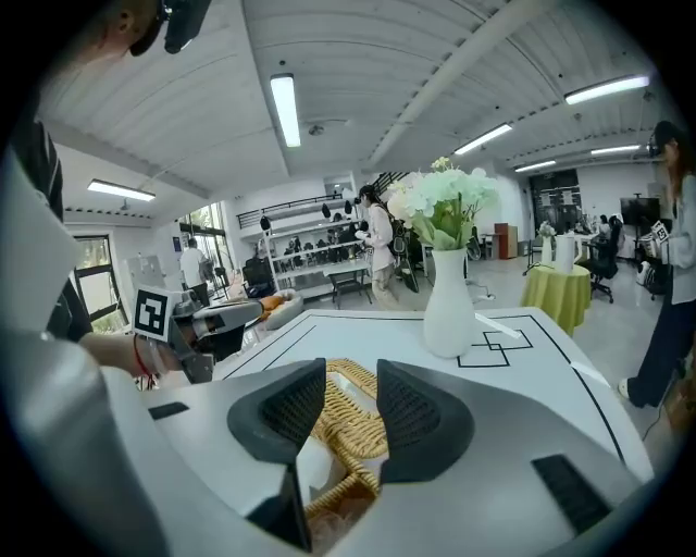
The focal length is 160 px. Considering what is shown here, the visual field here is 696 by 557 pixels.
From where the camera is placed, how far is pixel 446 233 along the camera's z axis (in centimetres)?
22.1

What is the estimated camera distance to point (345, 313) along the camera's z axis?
57.9 centimetres

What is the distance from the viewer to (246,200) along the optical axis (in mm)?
6681

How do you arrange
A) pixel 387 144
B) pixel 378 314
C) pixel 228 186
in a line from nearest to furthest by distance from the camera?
pixel 378 314 → pixel 387 144 → pixel 228 186

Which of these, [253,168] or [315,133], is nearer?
[315,133]

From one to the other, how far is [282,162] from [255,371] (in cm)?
333.0

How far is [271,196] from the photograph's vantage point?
22.332ft

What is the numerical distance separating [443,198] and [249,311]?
12.42 inches

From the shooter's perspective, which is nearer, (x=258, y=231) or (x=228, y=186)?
(x=228, y=186)

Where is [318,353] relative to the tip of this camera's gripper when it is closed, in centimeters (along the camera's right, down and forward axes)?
(-7.6, 13.0, 27.9)

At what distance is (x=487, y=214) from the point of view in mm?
3563

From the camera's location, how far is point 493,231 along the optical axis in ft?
12.022

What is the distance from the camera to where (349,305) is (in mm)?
2801

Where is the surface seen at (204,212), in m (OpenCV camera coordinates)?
(-6.225, -2.860, 5.305)

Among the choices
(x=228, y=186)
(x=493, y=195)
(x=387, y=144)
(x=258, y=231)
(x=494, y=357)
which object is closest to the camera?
(x=493, y=195)

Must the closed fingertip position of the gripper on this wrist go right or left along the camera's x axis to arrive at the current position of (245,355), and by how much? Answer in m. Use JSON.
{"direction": "left", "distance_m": 0.303}

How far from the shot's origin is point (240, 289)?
3.071m

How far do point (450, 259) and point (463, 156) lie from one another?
16.515 ft

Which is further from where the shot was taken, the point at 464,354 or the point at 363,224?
the point at 363,224

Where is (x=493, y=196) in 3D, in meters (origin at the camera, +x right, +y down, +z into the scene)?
(0.176, -0.104, 0.152)

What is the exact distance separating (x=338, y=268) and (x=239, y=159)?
8.738 feet

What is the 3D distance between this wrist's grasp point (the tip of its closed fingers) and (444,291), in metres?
0.228

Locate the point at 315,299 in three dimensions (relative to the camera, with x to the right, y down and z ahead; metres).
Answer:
(-0.742, 0.418, 3.372)

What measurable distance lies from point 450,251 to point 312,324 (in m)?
0.466

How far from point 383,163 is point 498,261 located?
3.885 m

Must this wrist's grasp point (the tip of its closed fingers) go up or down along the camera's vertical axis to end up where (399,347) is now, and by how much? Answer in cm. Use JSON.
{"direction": "down", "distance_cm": 10.1}

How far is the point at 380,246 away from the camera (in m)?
1.589
